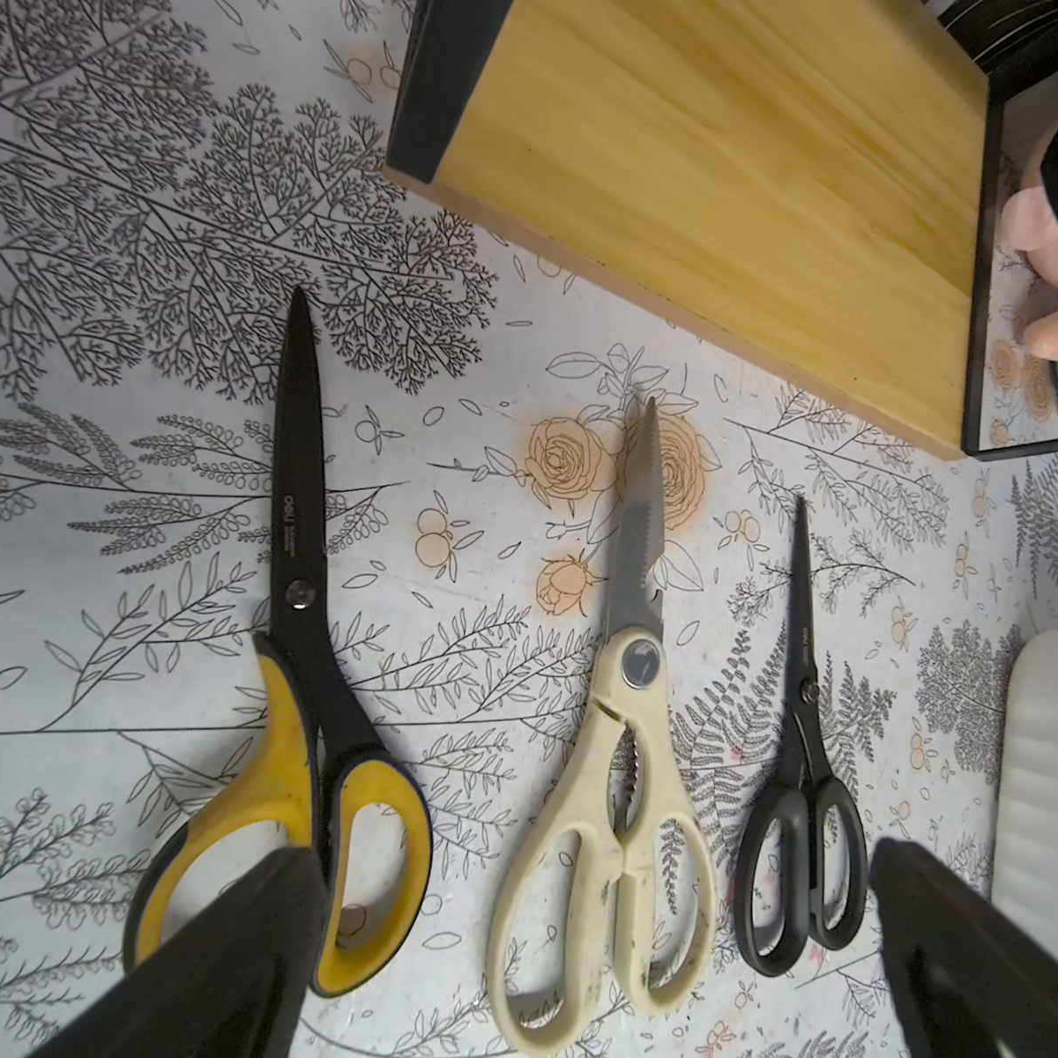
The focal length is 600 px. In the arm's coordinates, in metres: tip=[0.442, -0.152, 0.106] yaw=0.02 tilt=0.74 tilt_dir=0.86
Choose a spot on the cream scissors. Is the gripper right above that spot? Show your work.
Cream scissors: at (629, 681)
Spot straight below the gripper: (420, 735)
Offset right in the image: about 0.065 m
Offset up in the image: about 0.010 m
Image right, in the arm's axes = (cos(yaw), sin(yaw)) = (cos(0.02), sin(0.02)) = (1.000, 0.020)
Image up, in the arm's axes = (-sin(yaw), cos(yaw)) = (-0.020, 1.000)
Move = offset right * image right + offset up * image up = 0.065 * (1.000, 0.020) + 0.010 * (-0.020, 1.000) = (0.065, 0.011) m
Target = tip + move = (0.442, -0.152) + (0.065, 0.011) = (0.507, -0.141) m
Length of the move = sqrt(0.065^2 + 0.011^2) = 0.066 m
Lined up (within 0.02 m)? 0.066 >= 0.02, so no
